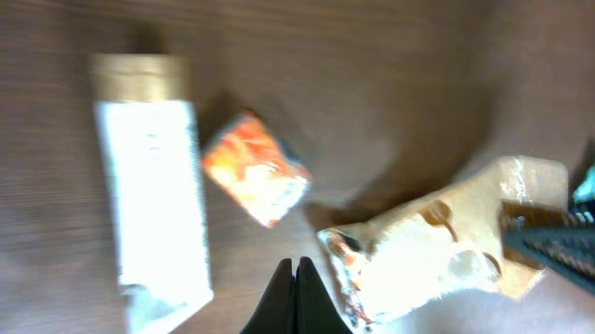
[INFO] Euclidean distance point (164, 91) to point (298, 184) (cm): 11.4
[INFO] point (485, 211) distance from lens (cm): 27.0
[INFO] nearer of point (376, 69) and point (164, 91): point (164, 91)
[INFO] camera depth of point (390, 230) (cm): 26.7
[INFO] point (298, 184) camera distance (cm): 23.5
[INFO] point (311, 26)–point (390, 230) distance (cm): 18.2
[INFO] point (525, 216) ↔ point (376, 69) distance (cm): 18.6
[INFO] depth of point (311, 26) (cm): 22.4
